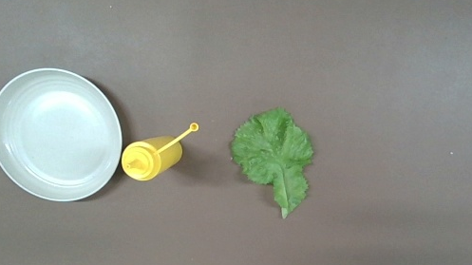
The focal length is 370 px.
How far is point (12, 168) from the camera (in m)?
0.562
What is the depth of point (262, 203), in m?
0.598
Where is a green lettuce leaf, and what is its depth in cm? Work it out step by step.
Position in the image: (274, 153)
Edges: (246, 121), (307, 189)
Size in the image = √((307 − 246)² + (189 − 121)²) = 91 px
Real size ≈ 14.3 cm
Depth = focal length × real size / size in the image = 370 × 14.3 / 91 = 58.1 cm
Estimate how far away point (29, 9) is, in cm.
53.3
